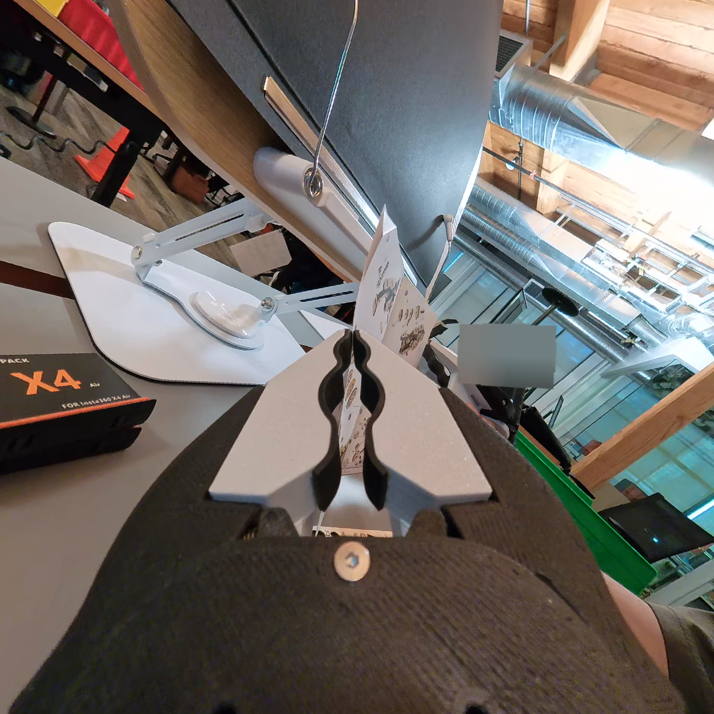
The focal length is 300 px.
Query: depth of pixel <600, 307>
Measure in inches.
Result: It's 178.8 inches away.
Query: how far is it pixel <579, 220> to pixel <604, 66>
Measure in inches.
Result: About 83.0 inches.
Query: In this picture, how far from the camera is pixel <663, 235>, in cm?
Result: Pixel <663, 235> sits about 348.0 centimeters away.
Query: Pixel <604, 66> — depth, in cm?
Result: 258.7 centimeters.
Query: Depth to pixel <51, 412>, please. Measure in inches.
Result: Roughly 4.0 inches from the viewpoint.
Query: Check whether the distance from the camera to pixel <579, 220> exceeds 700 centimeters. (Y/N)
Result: N
